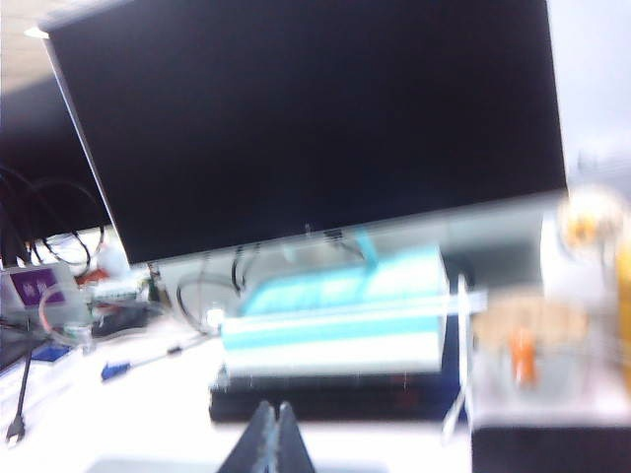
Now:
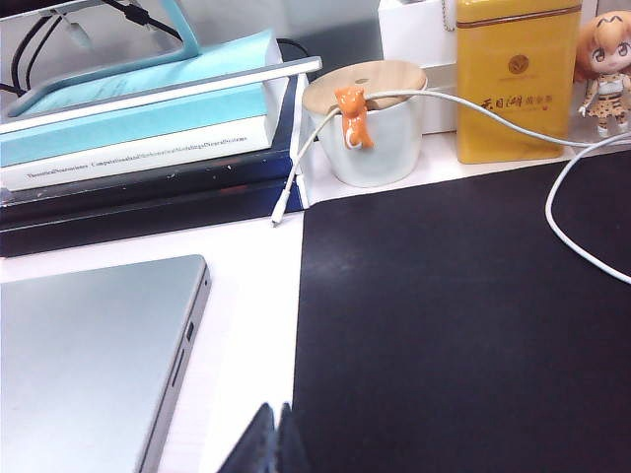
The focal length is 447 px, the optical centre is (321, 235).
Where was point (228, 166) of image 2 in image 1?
[403, 384]
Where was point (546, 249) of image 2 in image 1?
out of view
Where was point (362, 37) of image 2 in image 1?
[517, 252]
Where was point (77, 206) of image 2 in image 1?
[279, 398]
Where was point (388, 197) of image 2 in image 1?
[555, 434]
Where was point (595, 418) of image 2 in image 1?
out of view
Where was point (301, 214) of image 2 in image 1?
[469, 434]
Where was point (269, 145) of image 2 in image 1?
[439, 368]
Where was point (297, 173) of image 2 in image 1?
[465, 398]
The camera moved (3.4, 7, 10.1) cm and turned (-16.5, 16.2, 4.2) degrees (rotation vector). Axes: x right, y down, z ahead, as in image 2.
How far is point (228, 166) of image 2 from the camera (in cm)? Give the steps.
Match in image 1: (403, 384)
Lens distortion: small
Without the rotation = (403, 384) rotated by (16.5, -16.2, -4.2) degrees = (279, 247)
Parallax in y = 247 - 166 = 81 px
Pixels from centre = 247 - 235 = 12 px
Depth = (focal length * move down - pixels from centre * move ahead) / parallax = (447 * 7 - 12 * 10.1) / 81 = (3129 - 121.2) / 81 = 3007.8 / 81 = 37.1 cm
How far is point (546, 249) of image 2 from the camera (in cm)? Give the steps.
Match in image 1: out of view, so can't triangulate
Estimated depth: about 28.9 cm
